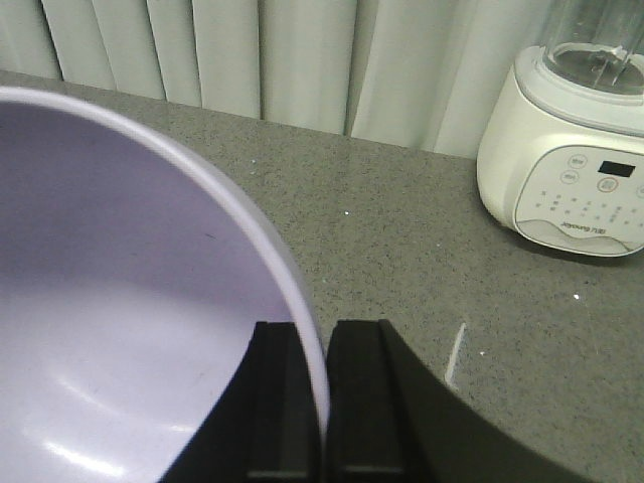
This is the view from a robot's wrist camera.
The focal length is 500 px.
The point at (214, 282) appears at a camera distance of 16 cm.
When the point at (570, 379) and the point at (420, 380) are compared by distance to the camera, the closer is the point at (420, 380).
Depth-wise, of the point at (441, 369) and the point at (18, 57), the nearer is the point at (441, 369).
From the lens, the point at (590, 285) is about 55 cm away.
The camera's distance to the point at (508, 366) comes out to 47 cm.
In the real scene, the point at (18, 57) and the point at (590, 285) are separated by 88 cm, point to point.
